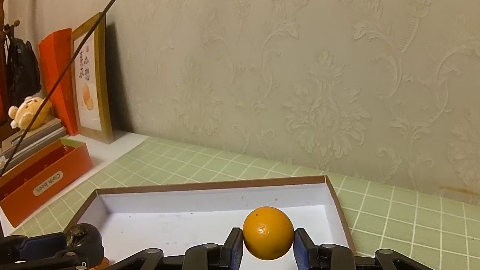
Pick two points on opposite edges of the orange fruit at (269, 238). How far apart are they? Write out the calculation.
True span ≈ 2.9 cm
Endpoints: (265, 206), (272, 259)
Span in the image = √((272 − 265)² + (259 − 206)²) = 53 px
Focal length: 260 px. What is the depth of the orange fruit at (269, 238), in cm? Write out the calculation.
Distance from the camera = focal length × true span ÷ span in the image = 260 × 2.9 ÷ 53 = 14.2 cm
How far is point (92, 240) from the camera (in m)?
0.174
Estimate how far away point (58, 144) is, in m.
0.527
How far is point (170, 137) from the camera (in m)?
0.598
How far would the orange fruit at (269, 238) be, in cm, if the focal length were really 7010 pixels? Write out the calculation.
Distance from the camera = focal length × true span ÷ span in the image = 7010 × 2.9 ÷ 53 = 383.6 cm
